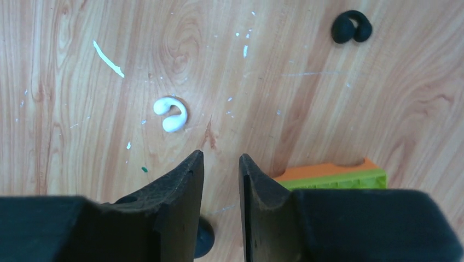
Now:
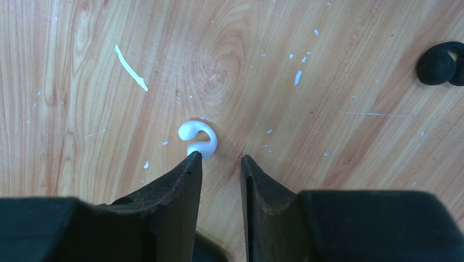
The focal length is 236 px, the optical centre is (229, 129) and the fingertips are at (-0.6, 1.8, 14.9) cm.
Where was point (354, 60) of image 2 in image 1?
[286, 32]
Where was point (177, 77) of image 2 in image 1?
[148, 62]
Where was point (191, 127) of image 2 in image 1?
[163, 104]
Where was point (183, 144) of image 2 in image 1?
[159, 120]
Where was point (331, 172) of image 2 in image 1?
[286, 128]
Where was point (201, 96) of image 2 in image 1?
[169, 76]
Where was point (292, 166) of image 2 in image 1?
[253, 127]
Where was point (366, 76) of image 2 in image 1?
[296, 43]
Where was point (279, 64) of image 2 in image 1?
[229, 42]
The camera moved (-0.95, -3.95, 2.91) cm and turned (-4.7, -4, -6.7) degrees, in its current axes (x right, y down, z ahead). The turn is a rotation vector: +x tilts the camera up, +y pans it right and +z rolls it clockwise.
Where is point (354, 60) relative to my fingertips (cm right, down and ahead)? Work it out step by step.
In image 1: (286, 32)
Lens distortion: small
Without the rotation = (286, 32) rotated by (4.7, 4, 6.7) degrees = (319, 15)
Shift in y = 15 - 60 = -45 px
Pixels from centre = 15 - 129 = -114 px
Depth = (focal length * move down - pixels from centre * move ahead) / shift = (236 * (-3.95) - (-114) * 2.91) / (-45) = (-932.2 - (-331.74)) / (-45) = -600.46 / (-45) = 13.3 cm
Right of the camera = (x - centre x) * depth / focal length = (354 - 229) * 13.3 / 236 = 7.0 cm
Down from the camera = (y - centre y) * depth / focal length = (60 - 129) * 13.3 / 236 = -3.9 cm
From the fingertips = (right, down, depth) - fingertips = (7.0, -3.9, 13.3) - (-0.6, 1.8, 14.9) = (7.6, -5.7, -1.6) cm
Between the fingers? no
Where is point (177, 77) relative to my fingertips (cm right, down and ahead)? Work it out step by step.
In image 1: (148, 62)
Lens distortion: small
Without the rotation = (148, 62) rotated by (4.7, 4, 6.7) degrees = (173, 34)
Shift in y = 34 - 77 = -43 px
Pixels from centre = 34 - 129 = -95 px
Depth = (focal length * move down - pixels from centre * move ahead) / shift = (236 * (-3.95) - (-95) * 2.91) / (-43) = (-932.2 - (-276.45)) / (-43) = -655.75 / (-43) = 15.2 cm
Right of the camera = (x - centre x) * depth / focal length = (177 - 229) * 15.2 / 236 = -3.3 cm
Down from the camera = (y - centre y) * depth / focal length = (77 - 129) * 15.2 / 236 = -3.3 cm
From the fingertips = (right, down, depth) - fingertips = (-3.3, -3.3, 15.2) - (-0.6, 1.8, 14.9) = (-2.7, -5.1, 0.3) cm
Between the fingers? no
